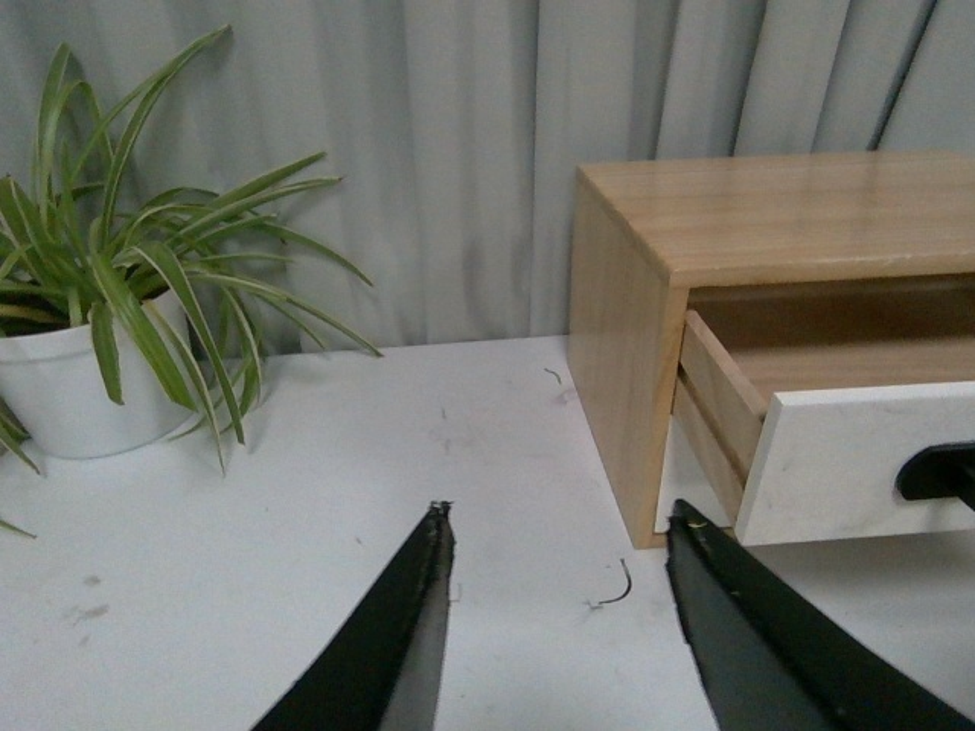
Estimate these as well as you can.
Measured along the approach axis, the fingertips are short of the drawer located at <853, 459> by 118 millimetres.
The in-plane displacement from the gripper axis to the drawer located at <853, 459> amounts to 141 millimetres to the right and 83 millimetres down.
